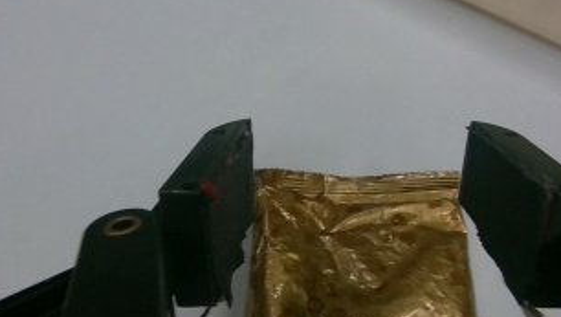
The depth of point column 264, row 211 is 0.153m.
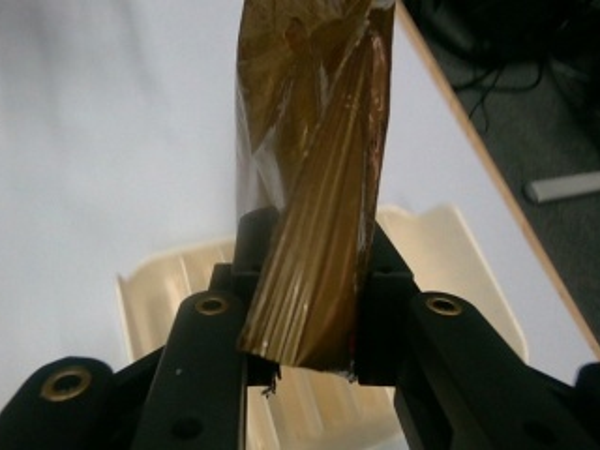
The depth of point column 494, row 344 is 0.065m.
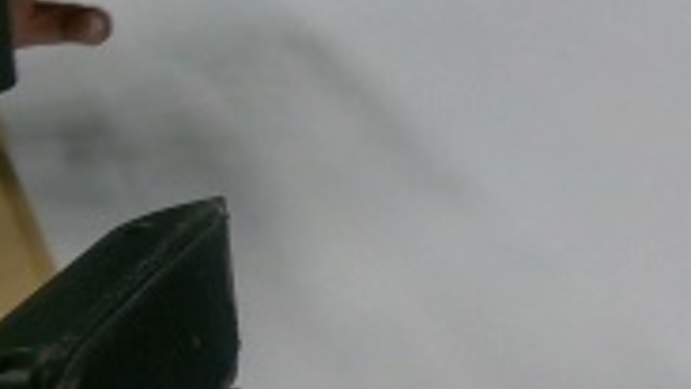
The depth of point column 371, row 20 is 0.481m.
